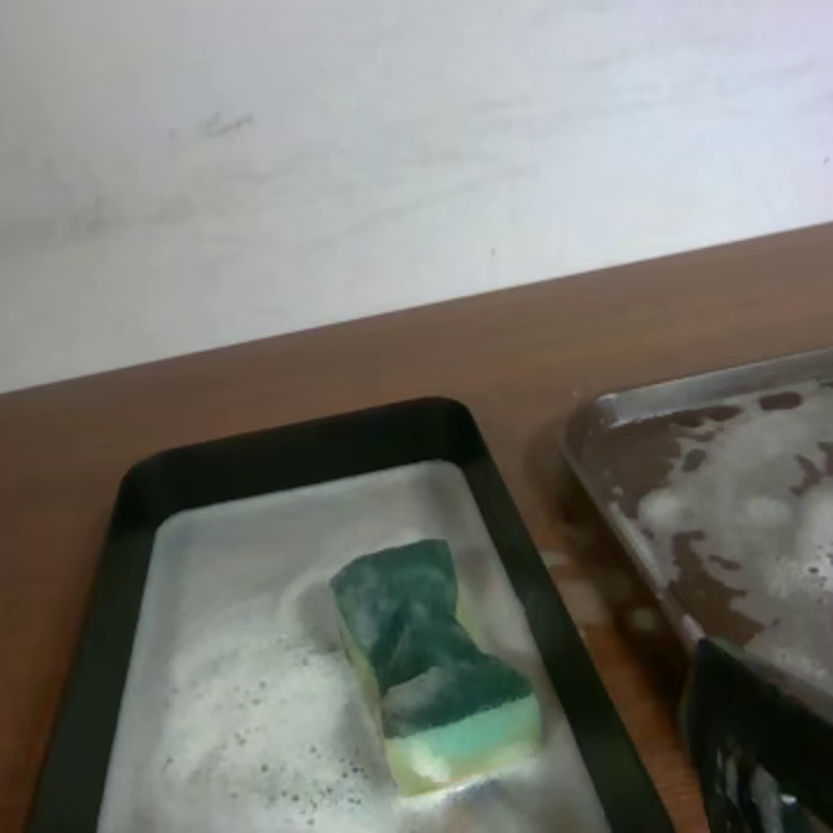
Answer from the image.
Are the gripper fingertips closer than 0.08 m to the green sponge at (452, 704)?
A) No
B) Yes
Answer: A
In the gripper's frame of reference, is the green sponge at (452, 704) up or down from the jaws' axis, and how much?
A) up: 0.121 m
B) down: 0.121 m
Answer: B
